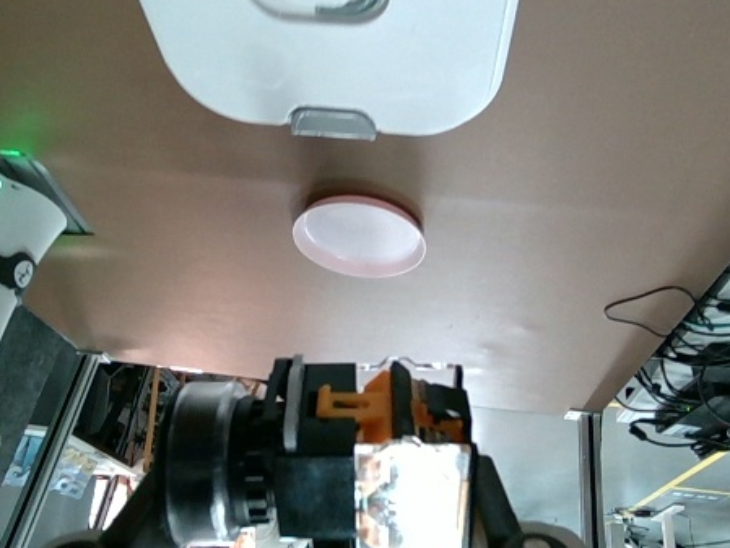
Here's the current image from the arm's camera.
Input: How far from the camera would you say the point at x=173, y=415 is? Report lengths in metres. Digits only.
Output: 0.137
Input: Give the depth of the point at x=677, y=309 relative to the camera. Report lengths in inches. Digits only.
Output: 37.1
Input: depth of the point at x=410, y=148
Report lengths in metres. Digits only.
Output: 0.712
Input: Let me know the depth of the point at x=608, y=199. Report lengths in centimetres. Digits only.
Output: 74.3
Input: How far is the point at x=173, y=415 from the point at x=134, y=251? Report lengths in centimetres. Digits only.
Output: 95.7
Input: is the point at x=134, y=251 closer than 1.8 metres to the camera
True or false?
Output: true
